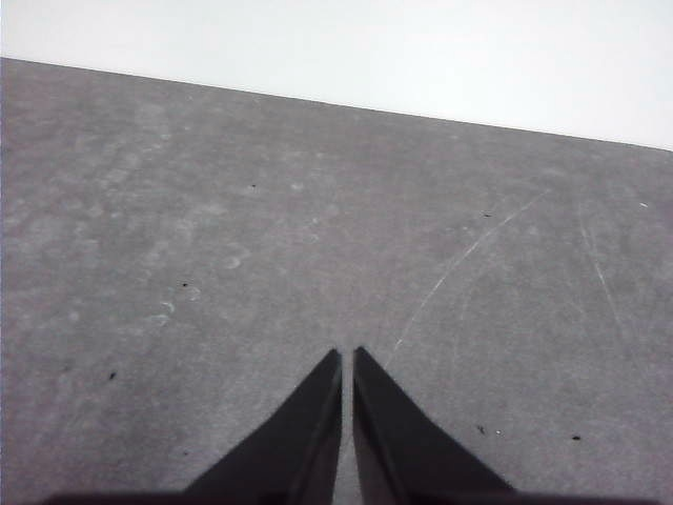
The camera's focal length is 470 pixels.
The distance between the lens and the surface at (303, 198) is 17.3 inches.
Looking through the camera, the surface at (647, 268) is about 16.3 inches away.
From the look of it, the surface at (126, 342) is 10.6 inches from the camera.
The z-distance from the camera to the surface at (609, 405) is 10.9 inches.
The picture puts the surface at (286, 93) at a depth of 26.5 inches.
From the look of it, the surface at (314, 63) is 25.5 inches from the camera.
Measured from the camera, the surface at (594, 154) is 25.5 inches away.
